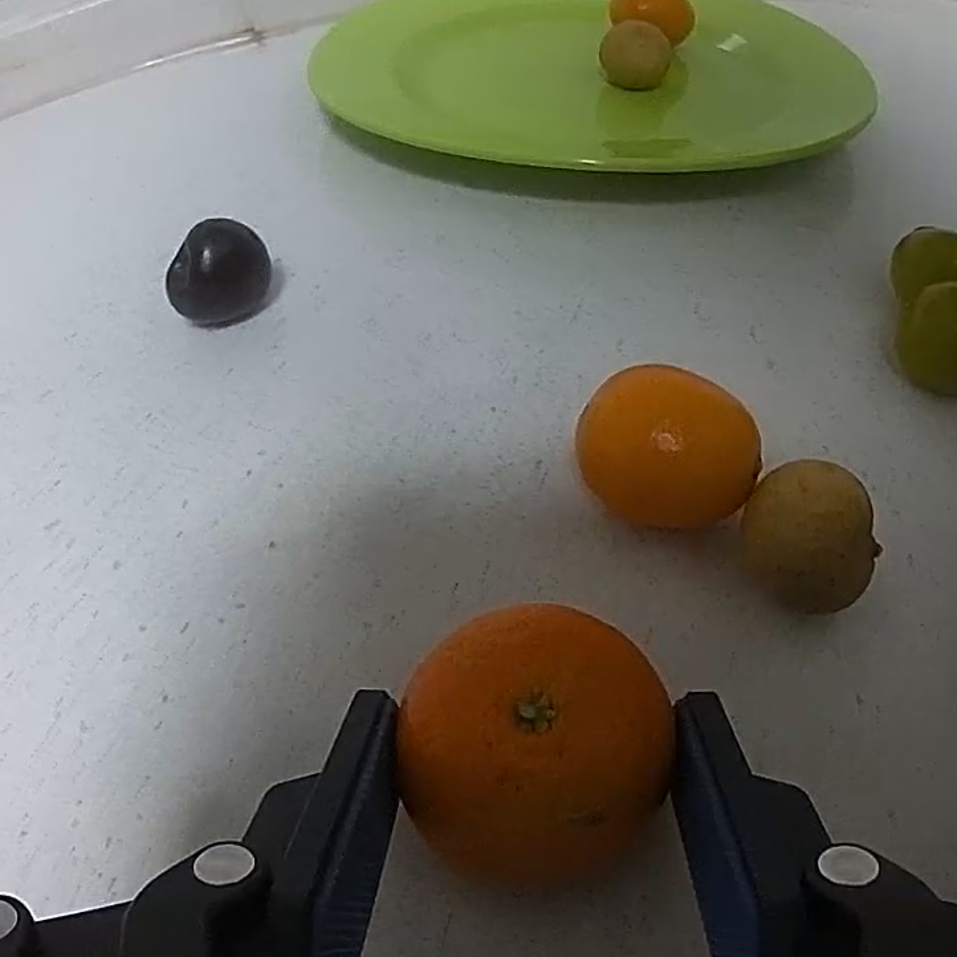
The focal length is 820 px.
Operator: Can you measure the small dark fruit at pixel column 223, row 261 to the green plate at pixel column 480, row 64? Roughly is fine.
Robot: 17 cm.
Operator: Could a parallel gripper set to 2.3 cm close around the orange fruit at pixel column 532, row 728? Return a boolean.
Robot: False
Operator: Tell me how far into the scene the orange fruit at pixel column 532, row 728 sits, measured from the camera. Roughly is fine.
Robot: 10 cm.
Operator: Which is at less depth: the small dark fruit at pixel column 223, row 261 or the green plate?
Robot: The small dark fruit.
